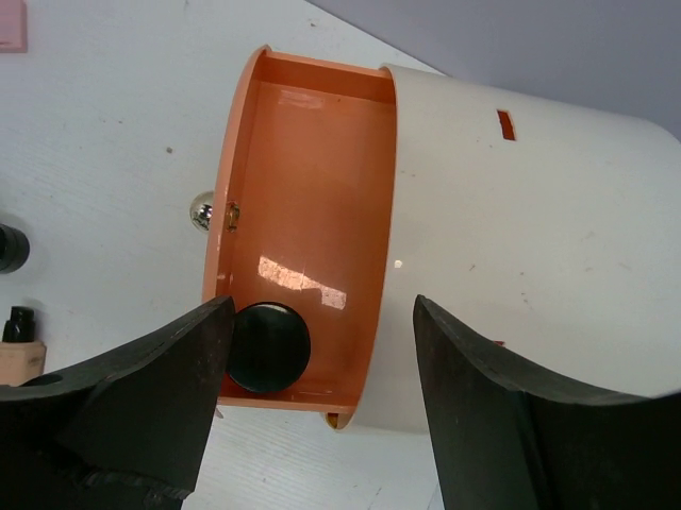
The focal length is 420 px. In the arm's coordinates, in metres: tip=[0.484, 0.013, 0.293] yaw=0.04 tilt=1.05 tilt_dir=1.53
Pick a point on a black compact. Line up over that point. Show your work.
Black compact: pixel (275, 346)
Going straight down, the gripper lands at: (311, 313)
Offset right in the picture ≈ -0.019 m
Offset up in the picture ≈ -0.016 m
Picture right, in the arm's axes = (cos(yaw), sin(yaw)) = (cos(0.04), sin(0.04)) = (0.999, 0.040)
Picture up, in the arm's axes = (-sin(yaw), cos(yaw)) = (-0.040, 0.999)
Move = offset right · picture right + offset up · picture up = -0.019 · (0.999, 0.040) + (-0.016) · (-0.040, 0.999) = (-0.018, -0.017) m
New position = tip + move = (0.484, 0.013) + (-0.018, -0.017) = (0.466, -0.004) m
Length of the move = √((-0.018)² + (-0.017)²) = 0.025 m
Lined up already (within 0.02 m)? 0.025 ≥ 0.02, so no
